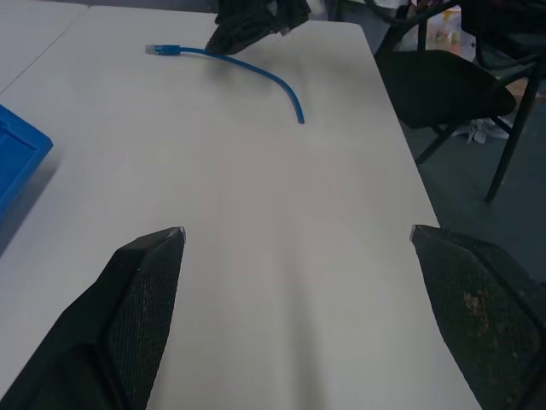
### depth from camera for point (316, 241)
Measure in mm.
235 millimeters

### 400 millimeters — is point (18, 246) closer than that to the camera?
yes

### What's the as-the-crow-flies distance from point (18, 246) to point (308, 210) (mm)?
199 millimeters

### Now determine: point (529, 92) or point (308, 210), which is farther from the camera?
point (529, 92)

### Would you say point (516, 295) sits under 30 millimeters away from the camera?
no

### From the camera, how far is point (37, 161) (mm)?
233 millimeters

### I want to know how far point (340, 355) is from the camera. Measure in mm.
184 millimeters

